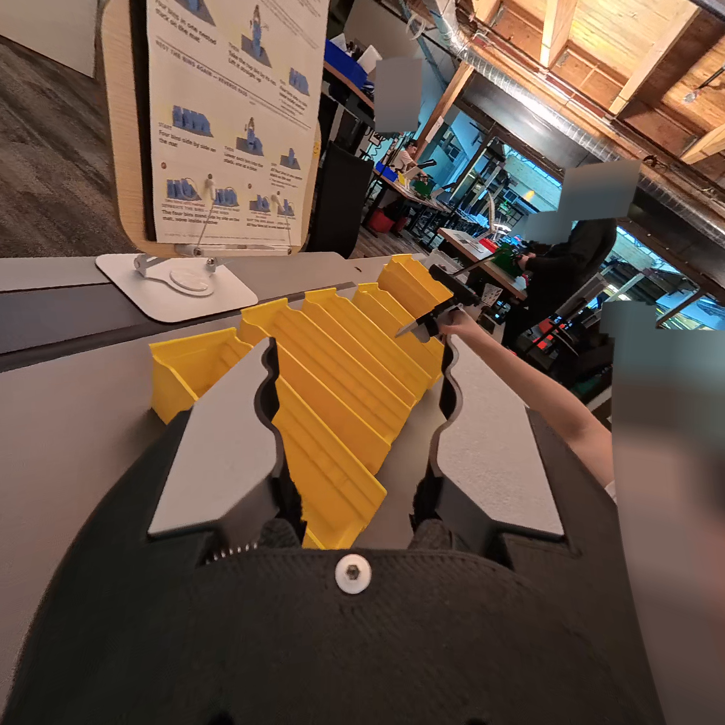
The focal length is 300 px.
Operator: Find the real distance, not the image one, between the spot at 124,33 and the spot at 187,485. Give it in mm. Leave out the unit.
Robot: 421
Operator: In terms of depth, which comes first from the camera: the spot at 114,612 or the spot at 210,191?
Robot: spot at 114,612
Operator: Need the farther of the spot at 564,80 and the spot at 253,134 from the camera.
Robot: spot at 564,80
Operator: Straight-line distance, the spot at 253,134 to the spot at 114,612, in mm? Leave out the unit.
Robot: 526
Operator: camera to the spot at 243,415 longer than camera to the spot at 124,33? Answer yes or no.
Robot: no
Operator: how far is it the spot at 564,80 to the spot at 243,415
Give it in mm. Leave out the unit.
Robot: 6724
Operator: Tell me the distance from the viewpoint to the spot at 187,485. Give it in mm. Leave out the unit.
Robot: 69
